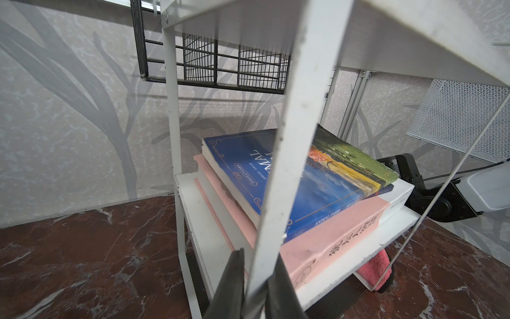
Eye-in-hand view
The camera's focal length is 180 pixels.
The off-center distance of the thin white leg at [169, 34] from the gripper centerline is 83 millimeters left.
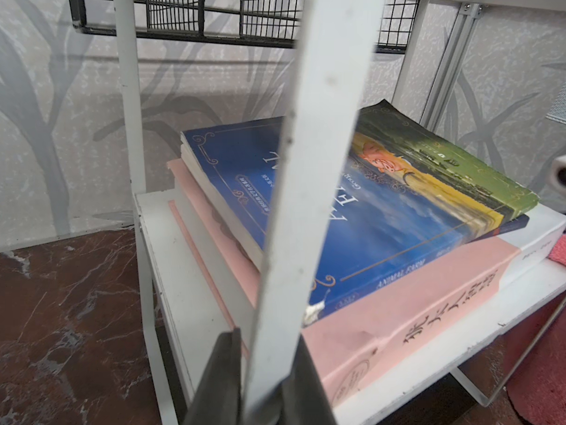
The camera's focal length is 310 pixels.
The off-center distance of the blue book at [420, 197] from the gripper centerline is 104 millimeters right.
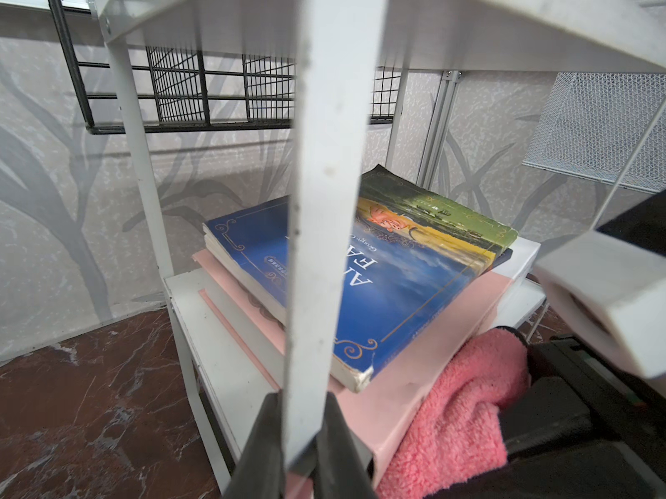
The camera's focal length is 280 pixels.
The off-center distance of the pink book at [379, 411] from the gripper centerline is 35 millimeters right.
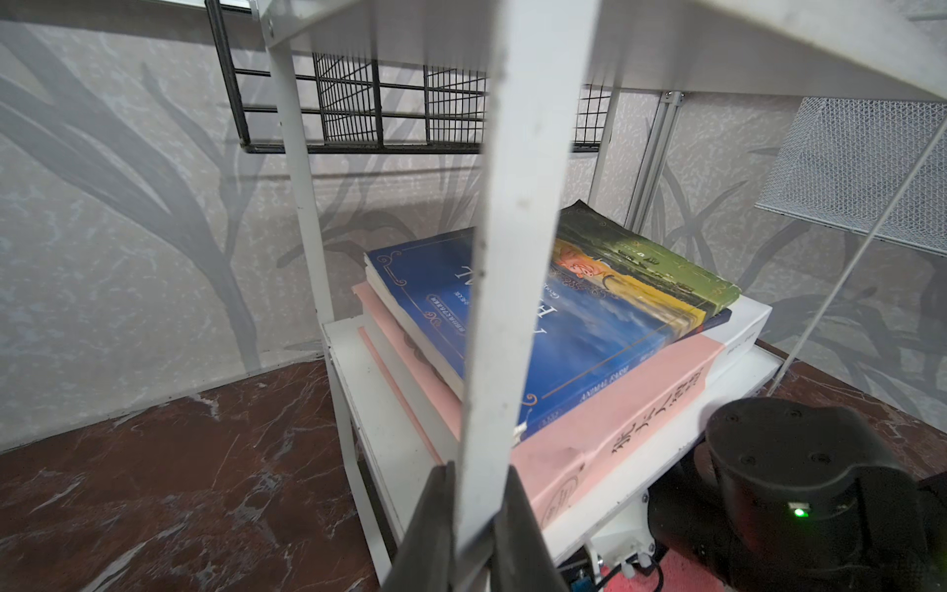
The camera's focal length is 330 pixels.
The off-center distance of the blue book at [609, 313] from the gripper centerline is 79 millimeters right.
